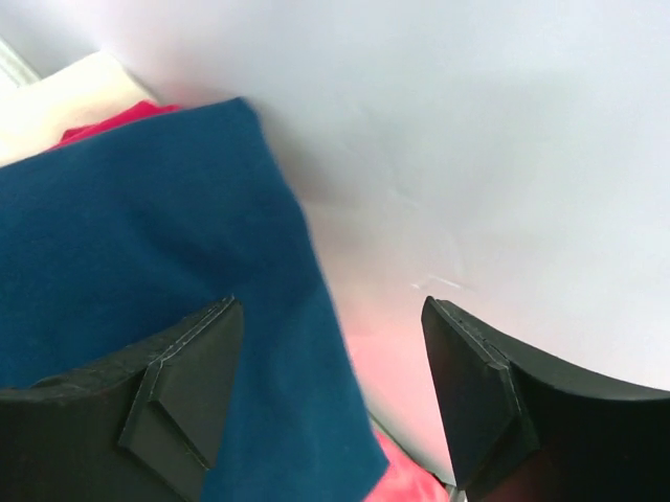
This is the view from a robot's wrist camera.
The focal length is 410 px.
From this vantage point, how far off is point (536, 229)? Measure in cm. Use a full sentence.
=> The depth at point (536, 229) is 14.9cm.
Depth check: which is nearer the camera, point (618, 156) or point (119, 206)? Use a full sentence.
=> Depth-wise, of point (618, 156) and point (119, 206), the nearer is point (618, 156).
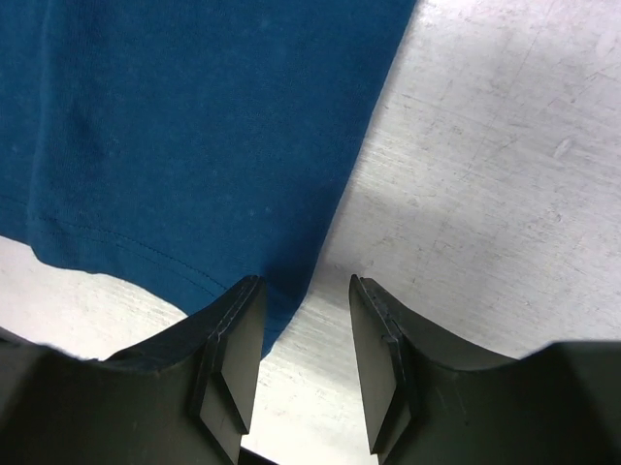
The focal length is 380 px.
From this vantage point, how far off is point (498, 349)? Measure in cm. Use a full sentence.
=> The depth at point (498, 349) is 14.9cm.
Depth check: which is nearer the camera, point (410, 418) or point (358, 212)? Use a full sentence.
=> Depth-wise, of point (410, 418) and point (358, 212), the nearer is point (410, 418).
